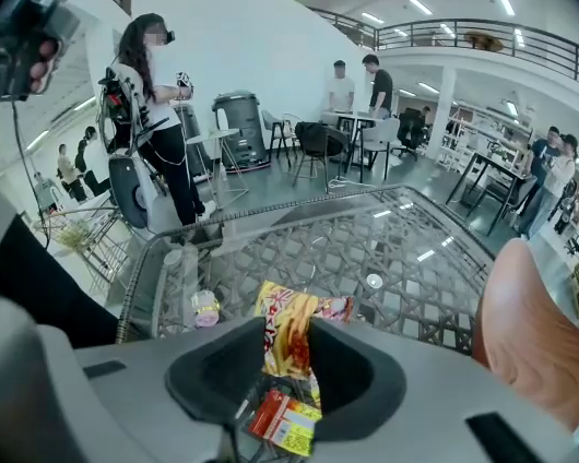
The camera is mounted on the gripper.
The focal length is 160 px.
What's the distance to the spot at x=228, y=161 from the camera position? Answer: roughly 2113 millimeters
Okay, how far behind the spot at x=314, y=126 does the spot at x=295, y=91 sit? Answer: roughly 1014 millimeters
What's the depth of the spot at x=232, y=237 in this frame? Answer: roughly 271 millimeters
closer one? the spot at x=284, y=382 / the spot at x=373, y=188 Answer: the spot at x=284, y=382
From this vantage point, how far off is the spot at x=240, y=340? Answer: roughly 71 millimeters
